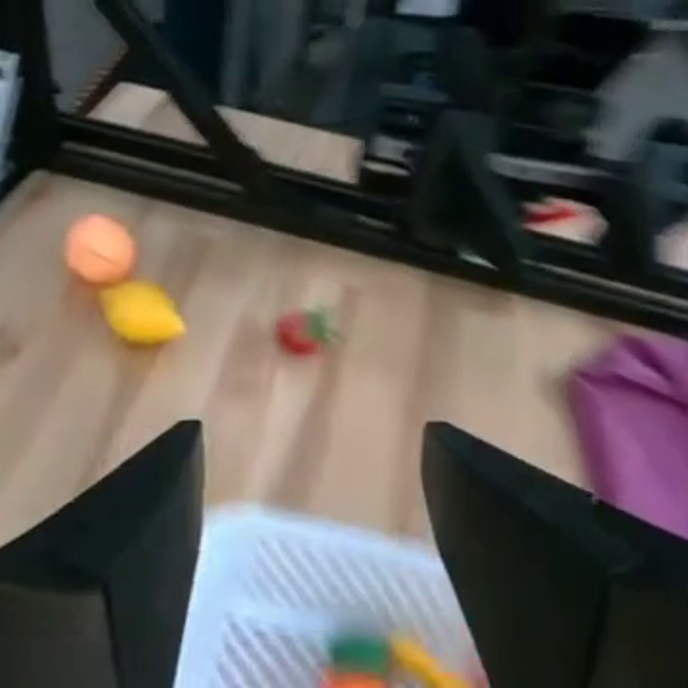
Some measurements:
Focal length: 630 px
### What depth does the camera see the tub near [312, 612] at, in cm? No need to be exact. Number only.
33

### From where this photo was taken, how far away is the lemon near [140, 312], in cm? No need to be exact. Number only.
43

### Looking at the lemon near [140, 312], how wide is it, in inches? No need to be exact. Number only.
2

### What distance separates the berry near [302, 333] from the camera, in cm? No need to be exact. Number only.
46

